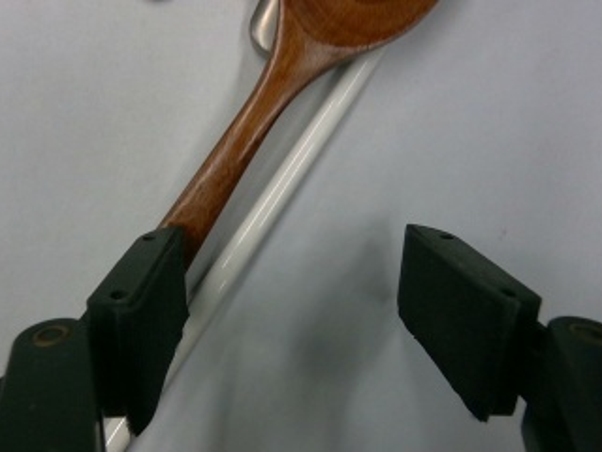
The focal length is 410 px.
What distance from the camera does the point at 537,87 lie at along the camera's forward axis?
0.12 meters

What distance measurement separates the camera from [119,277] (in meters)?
0.07

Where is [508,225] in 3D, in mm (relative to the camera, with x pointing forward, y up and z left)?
(117, 0, -56)

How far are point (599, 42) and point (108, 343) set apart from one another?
14.4cm

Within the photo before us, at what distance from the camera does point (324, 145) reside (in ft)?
0.38

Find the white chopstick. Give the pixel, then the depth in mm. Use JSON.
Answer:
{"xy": [286, 177], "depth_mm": 113}

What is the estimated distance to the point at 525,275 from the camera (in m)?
0.12

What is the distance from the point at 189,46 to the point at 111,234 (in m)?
0.06

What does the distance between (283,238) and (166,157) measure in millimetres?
40

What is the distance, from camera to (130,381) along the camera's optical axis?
63 mm

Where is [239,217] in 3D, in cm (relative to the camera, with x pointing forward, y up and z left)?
(11.2, 0.2, 1.7)

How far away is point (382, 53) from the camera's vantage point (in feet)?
0.38

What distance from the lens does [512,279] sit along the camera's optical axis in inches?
2.87

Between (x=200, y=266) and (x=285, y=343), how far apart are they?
0.104 ft

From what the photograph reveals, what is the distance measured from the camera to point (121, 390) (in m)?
0.06

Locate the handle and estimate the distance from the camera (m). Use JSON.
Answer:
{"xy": [239, 149], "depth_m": 0.104}
